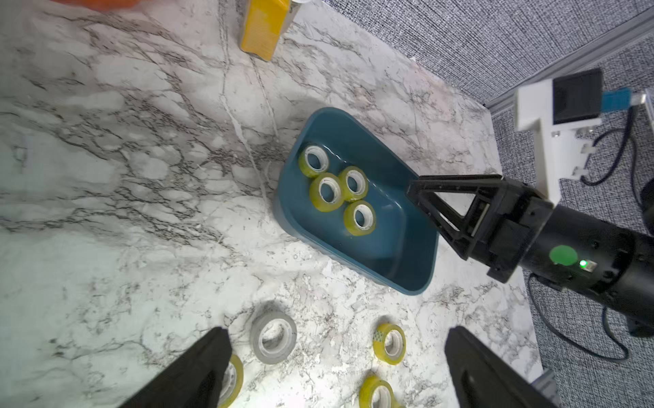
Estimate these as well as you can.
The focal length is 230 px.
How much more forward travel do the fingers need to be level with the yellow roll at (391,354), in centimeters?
13.5 centimeters.
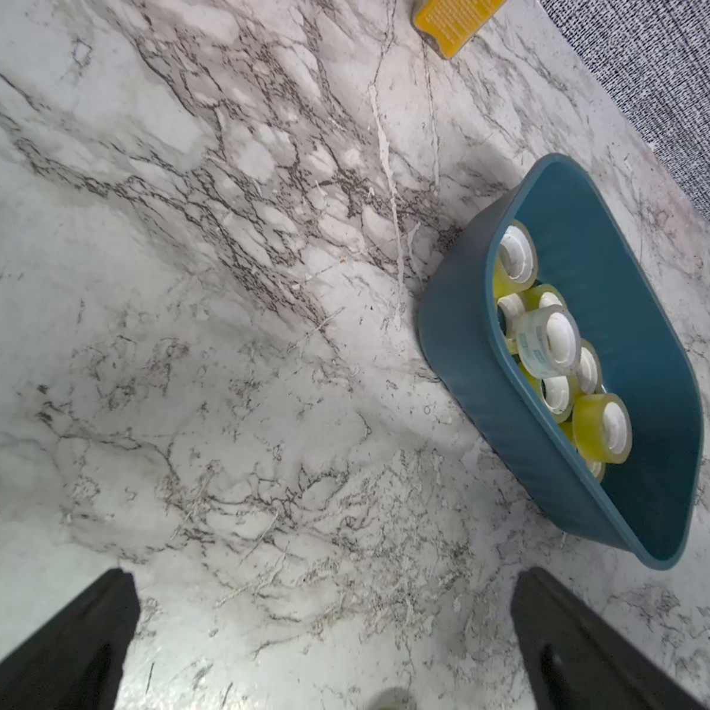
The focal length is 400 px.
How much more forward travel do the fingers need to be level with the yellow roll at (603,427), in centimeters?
16.8 centimeters.
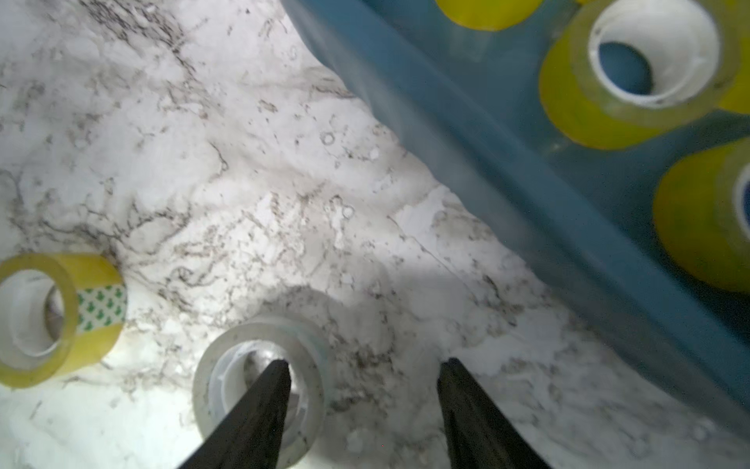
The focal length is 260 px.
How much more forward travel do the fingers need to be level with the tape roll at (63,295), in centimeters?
1.7 centimeters.
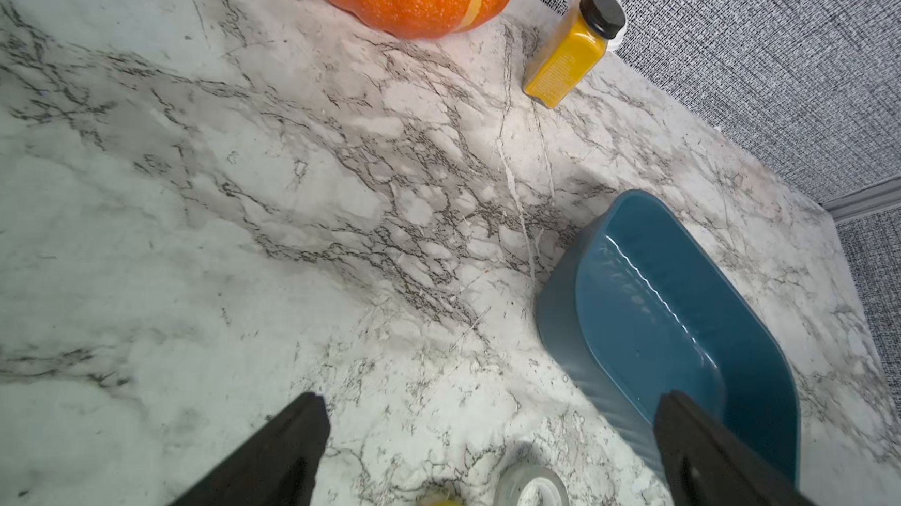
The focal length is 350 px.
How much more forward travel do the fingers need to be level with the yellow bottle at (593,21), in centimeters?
26.7 centimeters.
